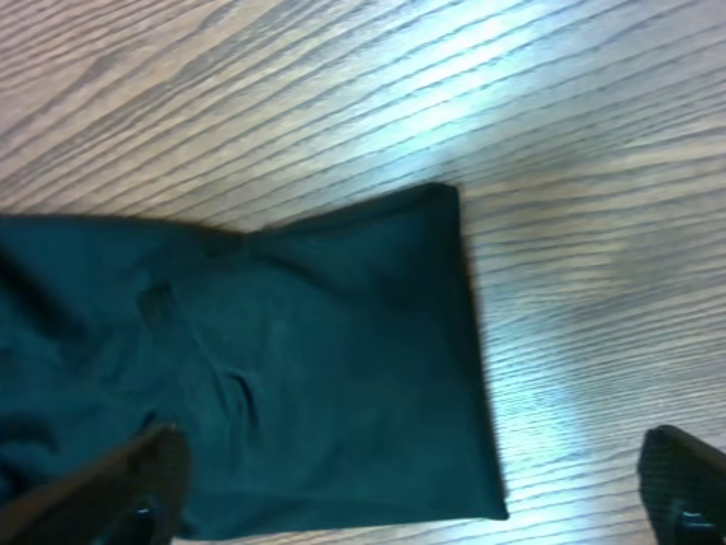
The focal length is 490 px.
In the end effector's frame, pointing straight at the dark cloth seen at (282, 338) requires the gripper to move down.
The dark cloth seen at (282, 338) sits 21 cm from the gripper's fingertips.
